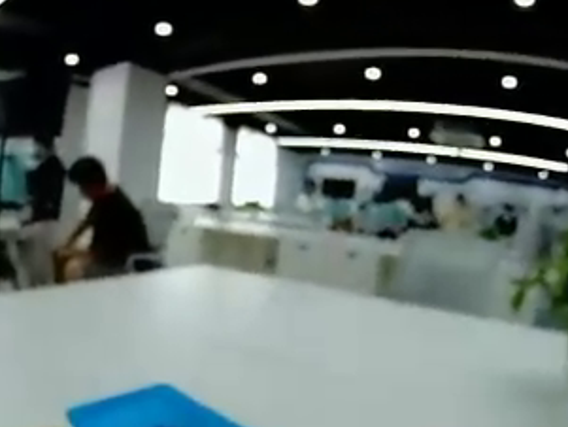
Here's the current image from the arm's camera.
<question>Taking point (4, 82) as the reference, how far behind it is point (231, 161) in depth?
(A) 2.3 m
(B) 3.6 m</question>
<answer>B</answer>
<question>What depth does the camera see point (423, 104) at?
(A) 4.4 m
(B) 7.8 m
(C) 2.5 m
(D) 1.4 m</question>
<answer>A</answer>
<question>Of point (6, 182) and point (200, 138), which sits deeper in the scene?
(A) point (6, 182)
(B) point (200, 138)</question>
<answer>B</answer>
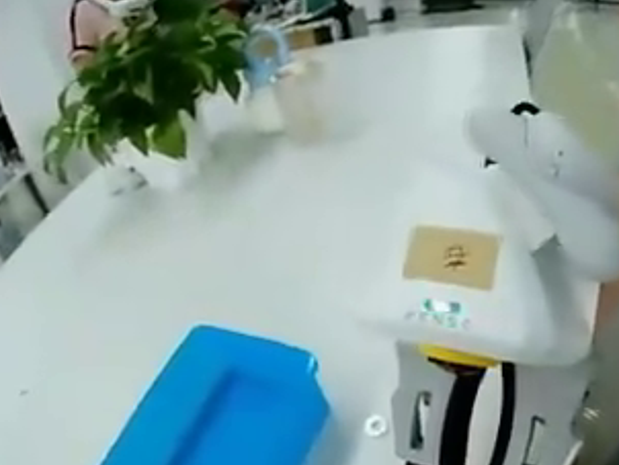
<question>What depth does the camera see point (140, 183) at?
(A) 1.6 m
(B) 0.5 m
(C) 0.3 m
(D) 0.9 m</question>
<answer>D</answer>
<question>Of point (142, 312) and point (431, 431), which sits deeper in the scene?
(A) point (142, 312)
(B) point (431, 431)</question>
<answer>A</answer>
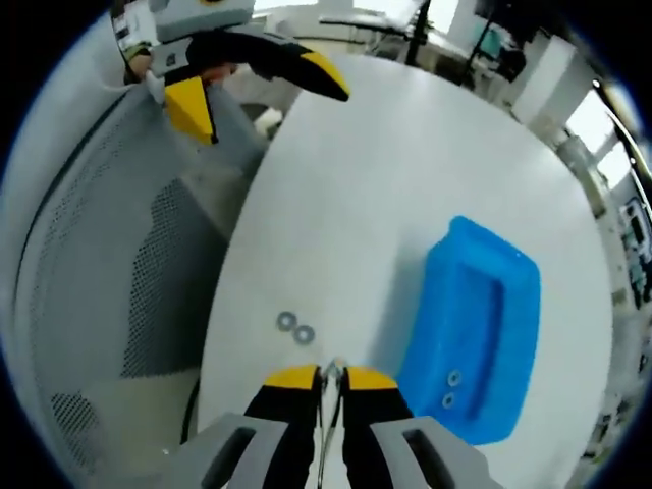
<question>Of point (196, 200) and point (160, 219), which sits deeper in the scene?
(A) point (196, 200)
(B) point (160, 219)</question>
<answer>A</answer>
